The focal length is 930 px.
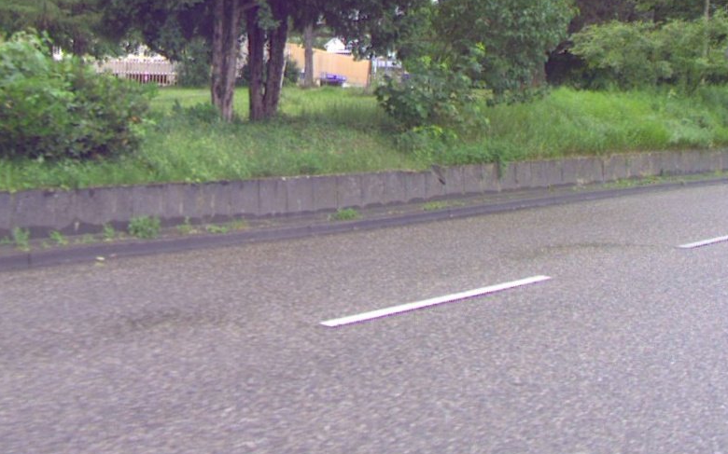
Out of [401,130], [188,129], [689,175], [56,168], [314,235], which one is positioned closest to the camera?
[56,168]

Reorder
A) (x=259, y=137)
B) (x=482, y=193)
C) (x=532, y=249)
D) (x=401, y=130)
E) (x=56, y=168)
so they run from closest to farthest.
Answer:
(x=56, y=168), (x=532, y=249), (x=259, y=137), (x=482, y=193), (x=401, y=130)

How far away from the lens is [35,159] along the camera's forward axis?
30.9 feet

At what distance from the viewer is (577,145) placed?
58.8 feet

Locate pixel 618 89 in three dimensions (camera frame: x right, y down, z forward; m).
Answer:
(6.25, -3.42, 25.13)

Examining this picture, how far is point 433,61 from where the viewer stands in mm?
17908

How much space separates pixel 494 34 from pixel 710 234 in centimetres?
714

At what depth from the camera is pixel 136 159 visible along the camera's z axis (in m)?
10.8

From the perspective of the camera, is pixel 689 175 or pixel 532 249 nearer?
pixel 532 249

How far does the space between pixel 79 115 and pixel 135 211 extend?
1.24 metres

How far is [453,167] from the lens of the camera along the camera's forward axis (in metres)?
14.8

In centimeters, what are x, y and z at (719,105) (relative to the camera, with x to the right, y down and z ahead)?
(875, -308, 2592)

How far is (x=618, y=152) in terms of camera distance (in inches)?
742

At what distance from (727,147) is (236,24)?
1332 cm

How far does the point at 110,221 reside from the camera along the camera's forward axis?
982 cm

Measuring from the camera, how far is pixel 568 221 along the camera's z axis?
1331 centimetres

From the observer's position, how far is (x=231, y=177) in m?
11.3

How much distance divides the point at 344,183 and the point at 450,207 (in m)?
1.84

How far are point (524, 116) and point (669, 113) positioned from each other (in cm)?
499

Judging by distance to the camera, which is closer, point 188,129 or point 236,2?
point 188,129

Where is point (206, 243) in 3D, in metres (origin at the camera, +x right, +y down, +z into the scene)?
(-1.71, 0.20, 10.20)

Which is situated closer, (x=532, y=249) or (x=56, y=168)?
(x=56, y=168)

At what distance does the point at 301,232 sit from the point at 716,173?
1295 centimetres
